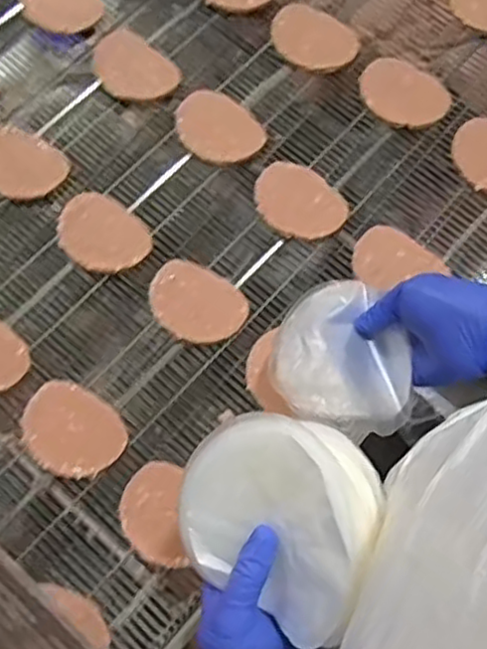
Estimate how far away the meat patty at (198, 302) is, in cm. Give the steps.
Endpoints: (153, 277), (237, 333)
Physical span: about 9.2 cm
Span in the image = sqrt((237 - 153)^2 + (333 - 277)^2) = 101 px
Focal length: about 710 px
Distance from the camera = focal length * physical span / span in the image = 710 * 9.2 / 101 = 64.7 cm
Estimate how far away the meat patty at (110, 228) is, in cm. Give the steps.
Endpoints: (56, 234), (151, 235)
Physical span: about 8.9 cm
Span in the image = sqrt((151 - 56)^2 + (235 - 234)^2) = 95 px
Distance from the camera = focal length * physical span / span in the image = 710 * 8.9 / 95 = 66.5 cm
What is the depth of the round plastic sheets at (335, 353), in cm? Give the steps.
Endpoints: (346, 280), (347, 435)
Physical span: about 12.0 cm
Span in the image = sqrt((347 - 346)^2 + (435 - 280)^2) = 155 px
Distance from the camera = focal length * physical span / span in the image = 710 * 12.0 / 155 = 55.0 cm
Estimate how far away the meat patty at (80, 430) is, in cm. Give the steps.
Endpoints: (28, 402), (113, 463)
Physical span: about 9.1 cm
Span in the image = sqrt((113 - 28)^2 + (463 - 402)^2) = 105 px
Distance from the camera = focal length * physical span / span in the image = 710 * 9.1 / 105 = 61.5 cm
